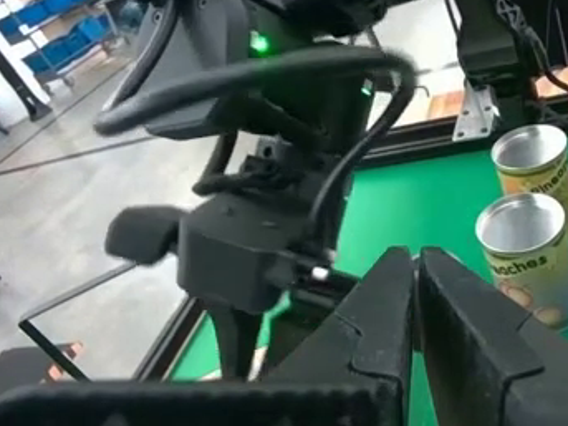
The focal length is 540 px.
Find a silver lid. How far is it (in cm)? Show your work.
Position in the image: (520, 221)
Edge pixels: (475, 232), (565, 214)
Span in pixels = √((565 - 475)² + (232 - 214)²) = 92 px
Actual span ≈ 6.8 cm
Depth = focal length · actual span / span in pixels = 540 · 6.8 / 92 = 39.9 cm
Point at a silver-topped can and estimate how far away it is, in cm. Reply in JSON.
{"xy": [529, 153], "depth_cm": 49.2}
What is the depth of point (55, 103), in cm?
526.4
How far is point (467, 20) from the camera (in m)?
0.56
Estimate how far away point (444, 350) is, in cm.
8.1
